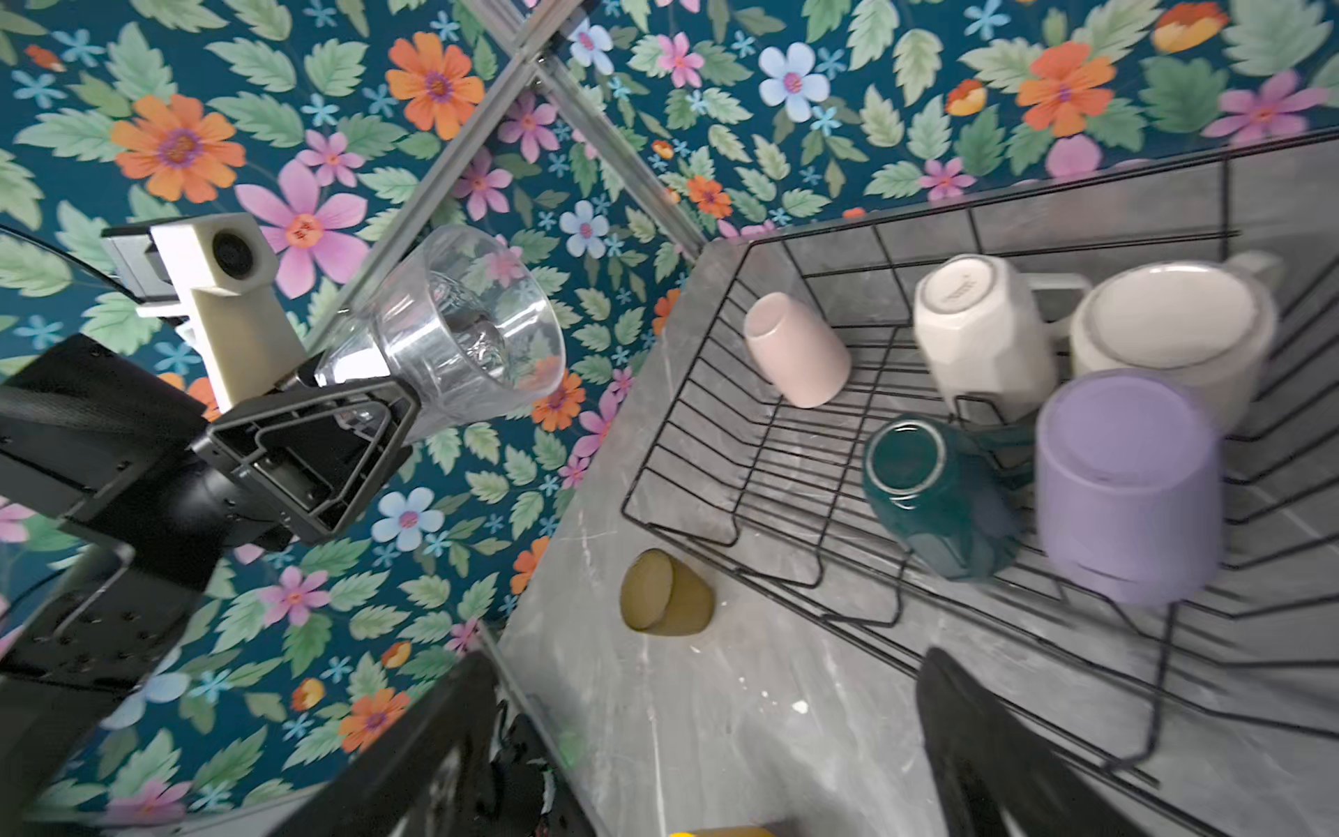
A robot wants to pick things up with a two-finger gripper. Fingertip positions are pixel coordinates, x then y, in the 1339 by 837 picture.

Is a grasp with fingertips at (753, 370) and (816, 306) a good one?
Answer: Yes

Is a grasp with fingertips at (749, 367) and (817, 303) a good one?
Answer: Yes

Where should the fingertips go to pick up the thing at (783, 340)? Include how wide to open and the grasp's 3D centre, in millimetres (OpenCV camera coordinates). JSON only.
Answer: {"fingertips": [[750, 372], [821, 306]], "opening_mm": 90, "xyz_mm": [93, -63, 465]}

